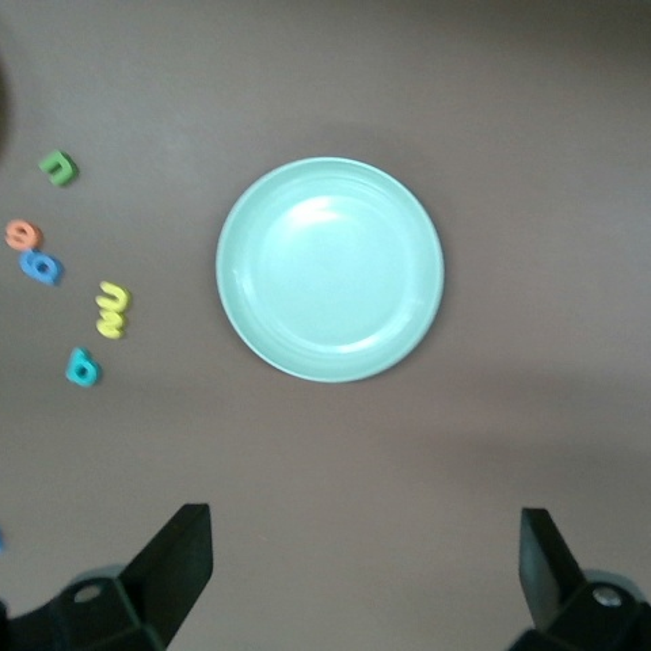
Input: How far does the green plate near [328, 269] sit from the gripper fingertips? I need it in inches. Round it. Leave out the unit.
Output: 14
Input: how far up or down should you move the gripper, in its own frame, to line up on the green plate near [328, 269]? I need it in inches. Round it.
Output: up: 3
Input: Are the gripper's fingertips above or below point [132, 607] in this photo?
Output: above
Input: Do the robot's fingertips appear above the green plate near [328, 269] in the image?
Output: no
